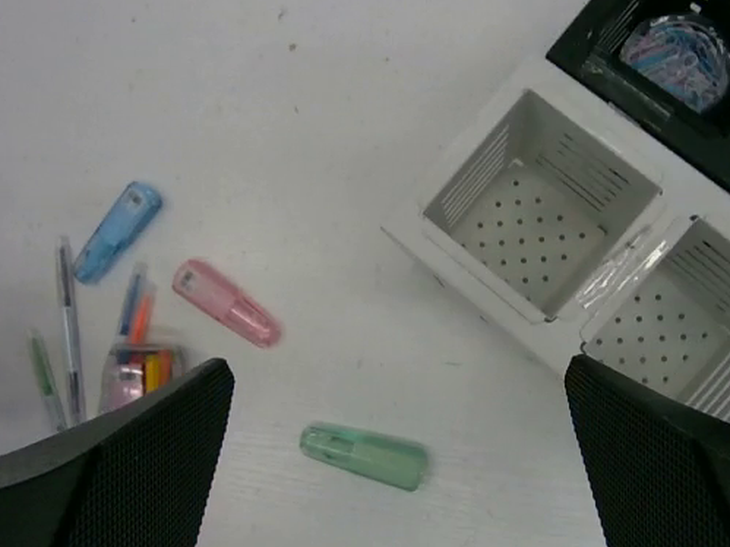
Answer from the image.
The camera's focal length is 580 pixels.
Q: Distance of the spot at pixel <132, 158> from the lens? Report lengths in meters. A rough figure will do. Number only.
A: 0.44
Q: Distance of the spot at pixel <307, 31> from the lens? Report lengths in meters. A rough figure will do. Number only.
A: 0.42
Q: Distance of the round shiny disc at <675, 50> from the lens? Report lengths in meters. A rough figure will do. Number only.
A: 0.30
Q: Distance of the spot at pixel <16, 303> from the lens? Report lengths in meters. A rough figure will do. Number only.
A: 0.45
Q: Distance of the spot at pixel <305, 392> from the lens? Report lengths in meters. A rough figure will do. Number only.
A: 0.40
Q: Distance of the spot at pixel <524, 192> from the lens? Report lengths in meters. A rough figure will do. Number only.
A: 0.36
